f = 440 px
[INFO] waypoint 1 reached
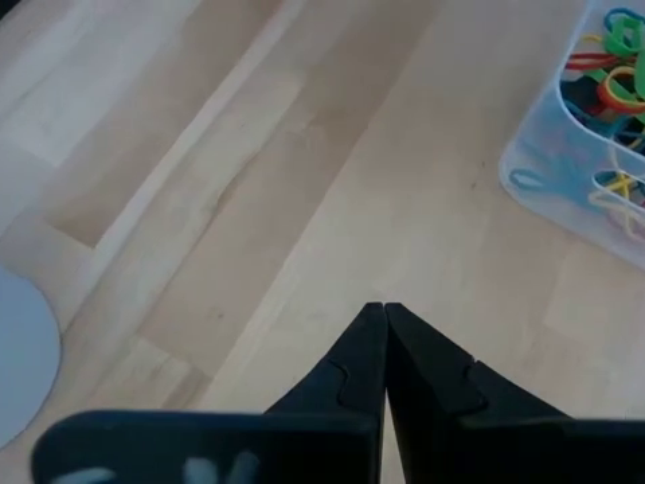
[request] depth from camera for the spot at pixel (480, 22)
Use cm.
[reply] Looks like 30.4 cm.
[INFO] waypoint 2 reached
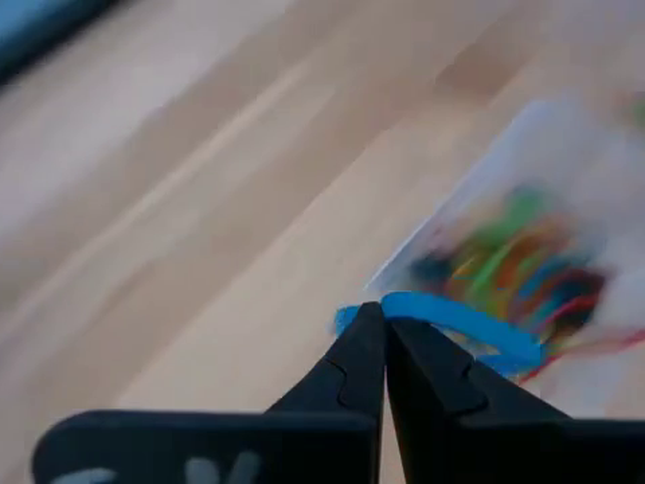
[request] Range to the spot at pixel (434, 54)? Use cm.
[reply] Estimated at 37.5 cm.
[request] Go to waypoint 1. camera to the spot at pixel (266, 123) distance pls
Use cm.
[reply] Close to 26.8 cm.
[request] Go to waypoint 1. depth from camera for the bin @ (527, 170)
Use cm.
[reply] The bin @ (527, 170) sits about 23.6 cm away.
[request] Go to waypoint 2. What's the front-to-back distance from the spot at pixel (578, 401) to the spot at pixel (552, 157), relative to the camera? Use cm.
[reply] My estimate is 6.0 cm.
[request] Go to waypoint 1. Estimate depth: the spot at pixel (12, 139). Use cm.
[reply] That's 25.5 cm.
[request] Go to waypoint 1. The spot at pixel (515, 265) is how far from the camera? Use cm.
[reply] Approximately 24.7 cm.
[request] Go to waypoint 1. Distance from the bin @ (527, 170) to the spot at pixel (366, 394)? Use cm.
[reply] Just about 21.3 cm.
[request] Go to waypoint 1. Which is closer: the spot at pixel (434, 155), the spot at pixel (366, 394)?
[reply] The closer one is the spot at pixel (366, 394).
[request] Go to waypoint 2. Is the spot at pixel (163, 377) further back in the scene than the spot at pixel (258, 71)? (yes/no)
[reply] No
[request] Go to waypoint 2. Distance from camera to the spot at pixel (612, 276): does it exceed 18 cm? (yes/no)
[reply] Yes
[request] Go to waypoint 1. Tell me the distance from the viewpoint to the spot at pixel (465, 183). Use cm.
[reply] I'd say 26.3 cm.
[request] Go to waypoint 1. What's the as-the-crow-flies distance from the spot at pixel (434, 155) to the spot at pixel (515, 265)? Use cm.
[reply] They're about 8.1 cm apart.
